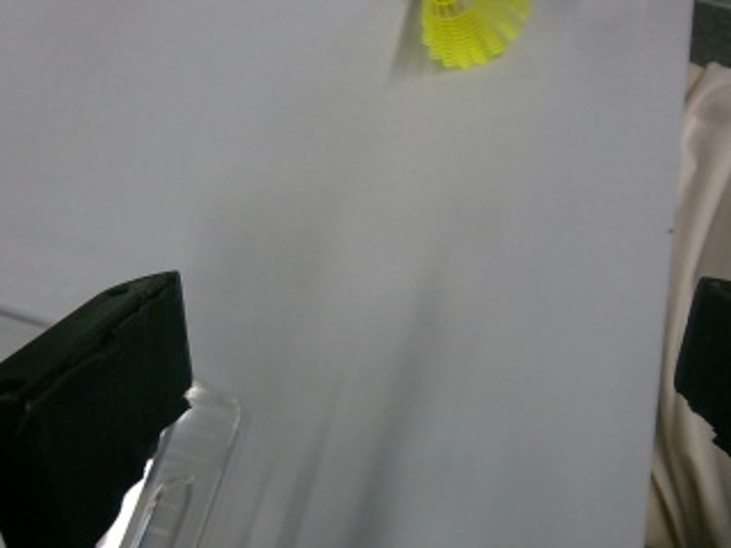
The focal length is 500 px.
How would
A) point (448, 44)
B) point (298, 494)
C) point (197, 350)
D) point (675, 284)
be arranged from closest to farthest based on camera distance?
point (298, 494)
point (197, 350)
point (675, 284)
point (448, 44)

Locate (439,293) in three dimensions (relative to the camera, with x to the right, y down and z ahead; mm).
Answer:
(37, 10, 245)

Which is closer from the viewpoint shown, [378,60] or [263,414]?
[263,414]

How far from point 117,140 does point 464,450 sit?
0.244 metres

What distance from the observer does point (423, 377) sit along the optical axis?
23.1cm

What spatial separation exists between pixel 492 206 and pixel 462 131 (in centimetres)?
4.9

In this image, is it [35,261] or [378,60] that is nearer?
[35,261]

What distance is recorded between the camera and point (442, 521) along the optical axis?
8.31 inches

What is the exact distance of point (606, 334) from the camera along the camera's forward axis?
0.774 ft

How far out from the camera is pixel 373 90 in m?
0.287

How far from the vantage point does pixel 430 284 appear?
24.7 centimetres

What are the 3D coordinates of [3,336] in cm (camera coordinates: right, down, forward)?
(-17.3, 3.0, 24.2)

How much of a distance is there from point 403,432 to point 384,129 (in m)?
0.162

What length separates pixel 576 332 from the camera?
23.7 centimetres

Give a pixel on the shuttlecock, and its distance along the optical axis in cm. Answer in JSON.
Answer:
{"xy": [476, 26], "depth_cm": 28.5}

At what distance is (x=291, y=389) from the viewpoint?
0.231 meters

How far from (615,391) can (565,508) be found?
5.8 cm

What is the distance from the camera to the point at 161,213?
0.862 feet
